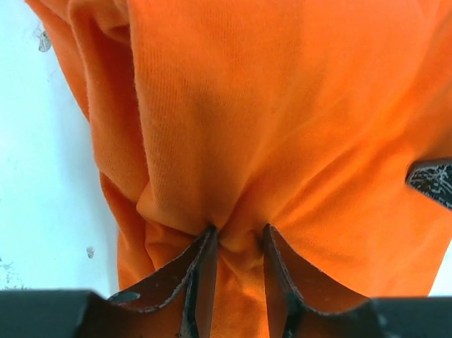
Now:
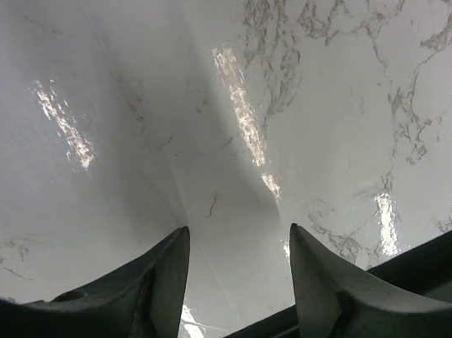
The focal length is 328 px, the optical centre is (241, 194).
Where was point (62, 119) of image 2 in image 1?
out of view
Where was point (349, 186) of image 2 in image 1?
out of view
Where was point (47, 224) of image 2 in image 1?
out of view
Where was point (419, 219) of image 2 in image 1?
out of view
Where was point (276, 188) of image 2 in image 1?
out of view
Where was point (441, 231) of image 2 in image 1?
out of view
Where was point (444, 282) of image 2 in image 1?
out of view
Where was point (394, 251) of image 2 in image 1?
out of view
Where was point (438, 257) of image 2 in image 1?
out of view
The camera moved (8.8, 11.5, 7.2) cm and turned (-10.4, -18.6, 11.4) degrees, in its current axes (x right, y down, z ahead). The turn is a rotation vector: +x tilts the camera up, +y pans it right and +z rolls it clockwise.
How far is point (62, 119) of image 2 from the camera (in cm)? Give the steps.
Match in image 1: out of view, so can't triangulate
Estimated depth ≈ 12.1 cm
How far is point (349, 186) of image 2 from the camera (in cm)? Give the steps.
Match in image 1: out of view, so can't triangulate
Estimated depth ≈ 16.5 cm
